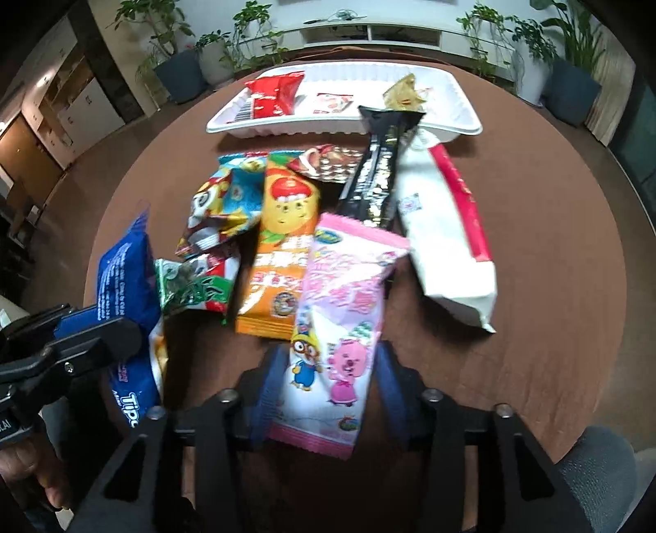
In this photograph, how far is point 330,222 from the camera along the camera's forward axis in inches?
4.70

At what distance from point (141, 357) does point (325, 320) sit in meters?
0.09

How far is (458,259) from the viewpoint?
0.10m

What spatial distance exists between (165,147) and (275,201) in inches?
10.79

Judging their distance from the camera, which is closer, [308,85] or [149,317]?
[149,317]

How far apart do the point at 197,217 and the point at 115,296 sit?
0.221ft

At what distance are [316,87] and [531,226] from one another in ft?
0.97

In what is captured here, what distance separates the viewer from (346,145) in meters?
0.19

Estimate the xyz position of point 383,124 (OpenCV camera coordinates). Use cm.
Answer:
(3.5, -10.2, 13.6)

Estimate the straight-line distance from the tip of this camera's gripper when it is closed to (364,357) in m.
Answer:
0.03

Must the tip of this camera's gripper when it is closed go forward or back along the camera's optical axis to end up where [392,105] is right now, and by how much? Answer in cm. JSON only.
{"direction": "forward", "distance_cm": 6.0}

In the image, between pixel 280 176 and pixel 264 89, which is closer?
pixel 280 176

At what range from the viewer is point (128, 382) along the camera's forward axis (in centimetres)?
8.1

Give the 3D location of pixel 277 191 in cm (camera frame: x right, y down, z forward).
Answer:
(-3.0, -5.4, 14.0)

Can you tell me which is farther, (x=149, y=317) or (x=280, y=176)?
(x=280, y=176)

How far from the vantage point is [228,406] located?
2.71 inches

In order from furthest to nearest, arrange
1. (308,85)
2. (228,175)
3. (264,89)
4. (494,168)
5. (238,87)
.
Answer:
(238,87), (308,85), (264,89), (494,168), (228,175)

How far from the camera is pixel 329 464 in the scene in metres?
0.10

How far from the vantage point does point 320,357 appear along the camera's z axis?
104 mm

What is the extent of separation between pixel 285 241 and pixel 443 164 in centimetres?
10.6

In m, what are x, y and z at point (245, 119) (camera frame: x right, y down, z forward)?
(-0.082, -0.162, 0.202)

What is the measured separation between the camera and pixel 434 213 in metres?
0.12

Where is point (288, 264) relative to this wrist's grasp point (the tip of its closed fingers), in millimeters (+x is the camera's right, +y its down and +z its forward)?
(-22, -46, 1)

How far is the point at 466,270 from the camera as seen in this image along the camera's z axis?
10.2 centimetres

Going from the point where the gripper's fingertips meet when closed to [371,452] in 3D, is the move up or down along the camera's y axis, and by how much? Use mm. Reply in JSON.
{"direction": "down", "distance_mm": 44}

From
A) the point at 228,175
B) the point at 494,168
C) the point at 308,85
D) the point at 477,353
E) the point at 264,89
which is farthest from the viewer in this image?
the point at 308,85

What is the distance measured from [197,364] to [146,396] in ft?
0.15
